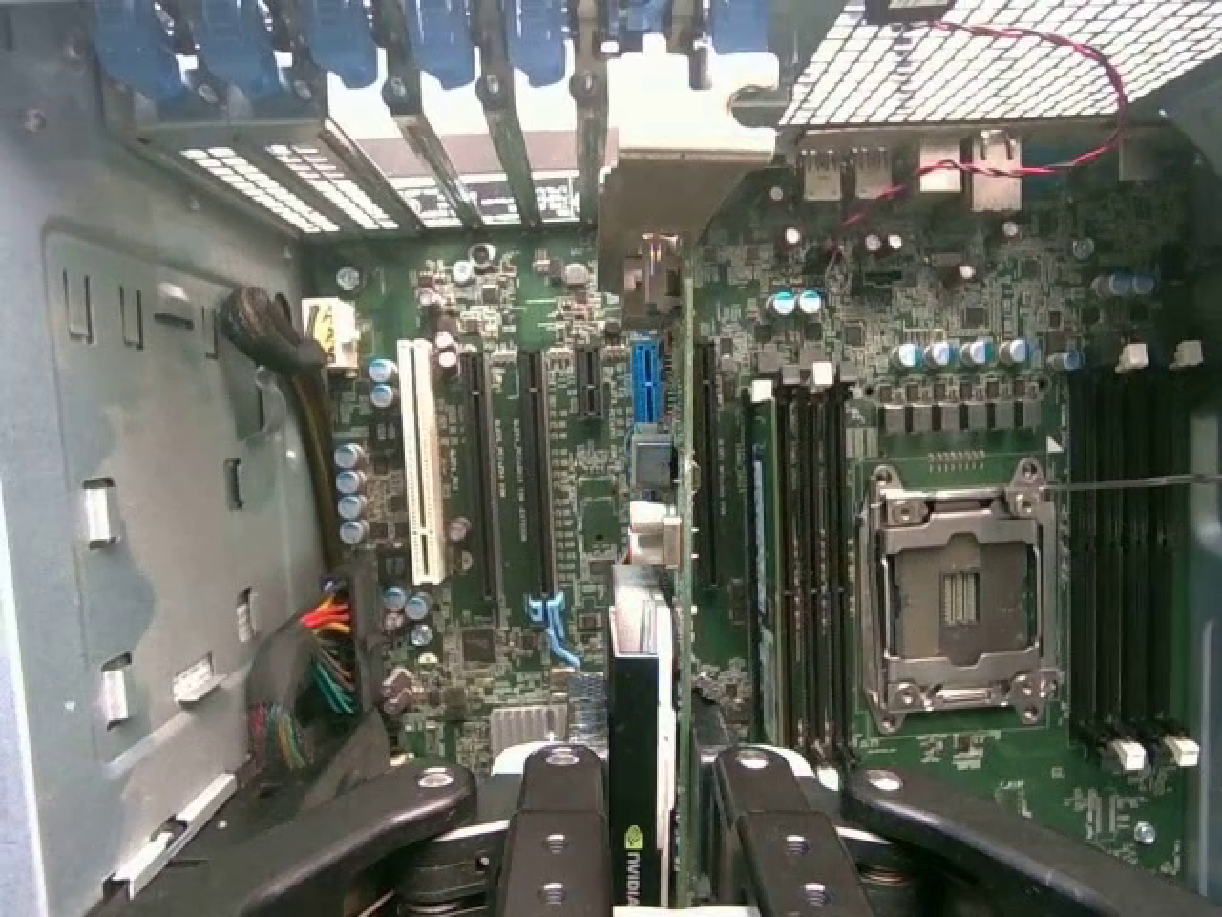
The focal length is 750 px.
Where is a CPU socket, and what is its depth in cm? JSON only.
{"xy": [957, 564], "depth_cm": 28.1}
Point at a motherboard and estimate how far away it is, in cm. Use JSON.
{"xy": [927, 587], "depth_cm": 28.2}
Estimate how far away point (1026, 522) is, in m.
0.279
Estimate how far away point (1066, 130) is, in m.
0.246
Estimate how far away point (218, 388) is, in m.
0.211
